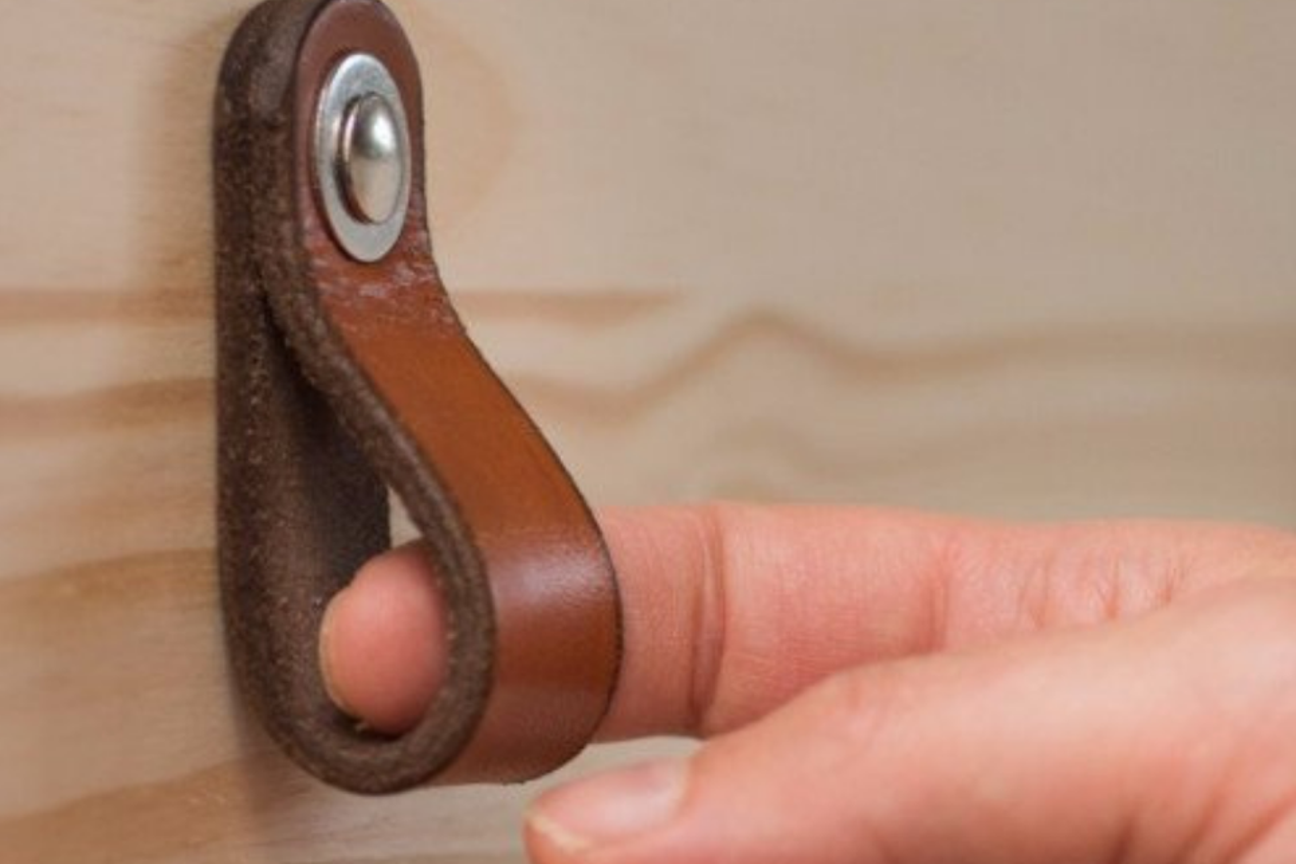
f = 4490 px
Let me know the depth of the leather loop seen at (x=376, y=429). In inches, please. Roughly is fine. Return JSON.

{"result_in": 14}

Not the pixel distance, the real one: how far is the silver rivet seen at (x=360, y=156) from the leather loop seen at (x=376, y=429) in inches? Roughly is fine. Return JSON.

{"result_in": 1}

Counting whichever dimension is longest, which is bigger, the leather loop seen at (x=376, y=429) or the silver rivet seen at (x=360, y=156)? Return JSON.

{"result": "leather loop"}

